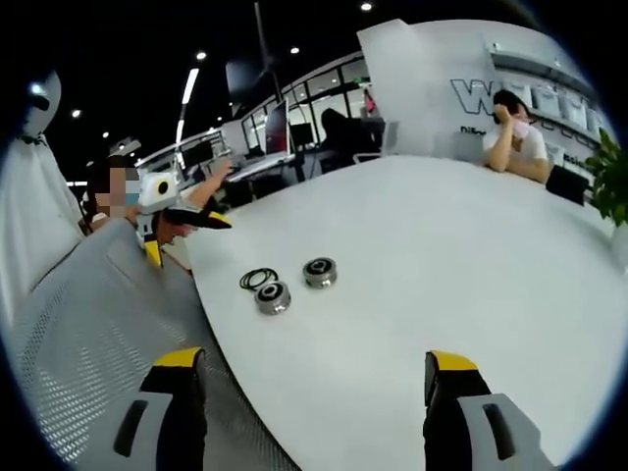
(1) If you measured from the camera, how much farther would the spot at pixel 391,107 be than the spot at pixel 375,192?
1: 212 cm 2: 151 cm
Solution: 2: 151 cm
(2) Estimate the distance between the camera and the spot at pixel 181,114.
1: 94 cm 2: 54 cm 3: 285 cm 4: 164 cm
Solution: 3: 285 cm
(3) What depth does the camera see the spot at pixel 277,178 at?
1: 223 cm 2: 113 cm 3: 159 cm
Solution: 1: 223 cm
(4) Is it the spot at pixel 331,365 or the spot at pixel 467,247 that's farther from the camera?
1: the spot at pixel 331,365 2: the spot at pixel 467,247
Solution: 2: the spot at pixel 467,247
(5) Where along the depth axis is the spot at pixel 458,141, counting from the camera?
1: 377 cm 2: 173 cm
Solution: 2: 173 cm
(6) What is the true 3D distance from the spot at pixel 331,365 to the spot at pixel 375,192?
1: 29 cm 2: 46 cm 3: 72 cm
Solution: 2: 46 cm
